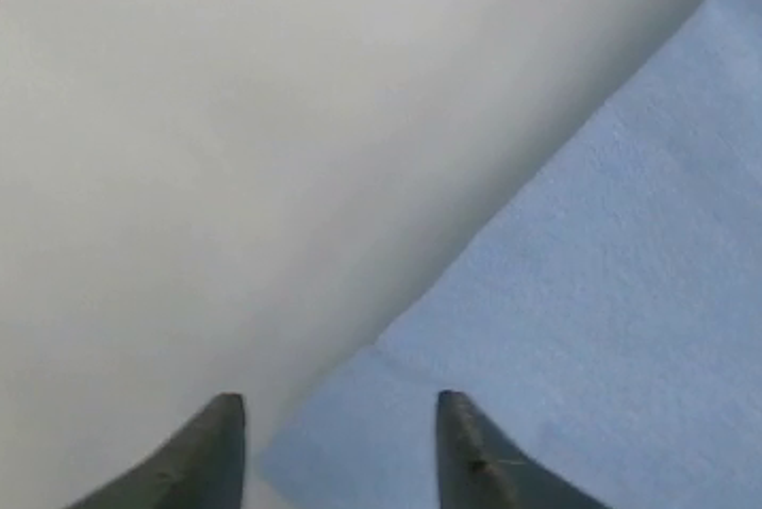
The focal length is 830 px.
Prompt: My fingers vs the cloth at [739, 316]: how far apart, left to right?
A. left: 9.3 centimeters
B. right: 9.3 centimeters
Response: B

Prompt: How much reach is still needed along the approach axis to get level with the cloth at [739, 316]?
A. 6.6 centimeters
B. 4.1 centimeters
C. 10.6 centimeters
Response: B

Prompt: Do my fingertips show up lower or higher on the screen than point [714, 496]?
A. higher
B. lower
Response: A

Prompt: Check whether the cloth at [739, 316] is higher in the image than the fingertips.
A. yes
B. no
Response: A

